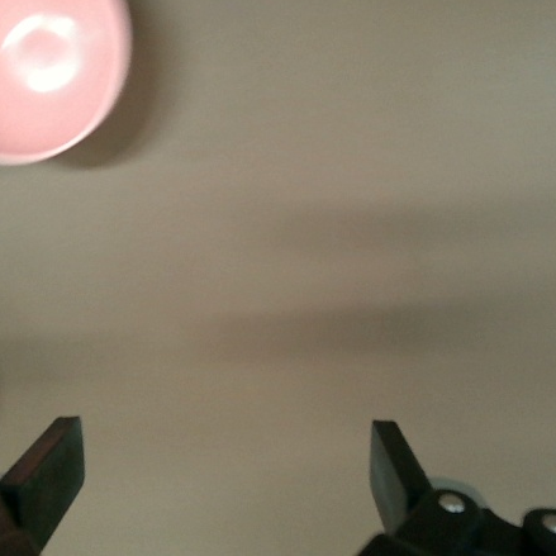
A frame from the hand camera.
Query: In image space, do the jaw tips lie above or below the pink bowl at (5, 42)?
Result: below
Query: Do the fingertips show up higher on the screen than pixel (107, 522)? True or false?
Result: true
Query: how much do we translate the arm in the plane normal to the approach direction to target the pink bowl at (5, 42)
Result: 6.3 inches left, then 7.1 inches up
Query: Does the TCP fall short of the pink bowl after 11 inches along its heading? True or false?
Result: false
